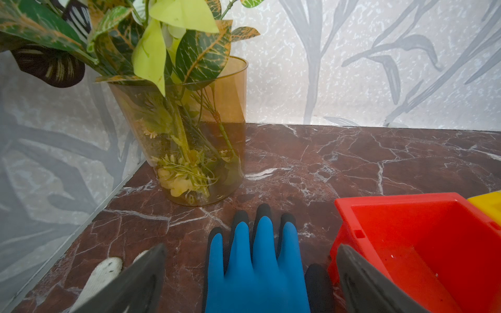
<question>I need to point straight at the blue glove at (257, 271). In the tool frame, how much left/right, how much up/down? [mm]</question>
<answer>Right: 8 millimetres / down: 82 millimetres.</answer>
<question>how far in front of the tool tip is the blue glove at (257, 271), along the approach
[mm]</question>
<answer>41 millimetres.</answer>
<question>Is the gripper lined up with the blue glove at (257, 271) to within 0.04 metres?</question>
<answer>No.</answer>
